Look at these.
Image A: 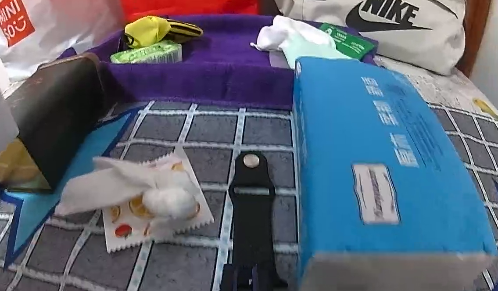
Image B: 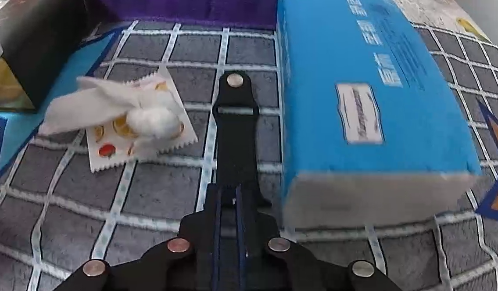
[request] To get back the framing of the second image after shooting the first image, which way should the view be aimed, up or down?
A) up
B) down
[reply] B)
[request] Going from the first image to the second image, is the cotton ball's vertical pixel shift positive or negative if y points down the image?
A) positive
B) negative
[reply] B)
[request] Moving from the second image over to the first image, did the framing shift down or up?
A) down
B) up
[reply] B)
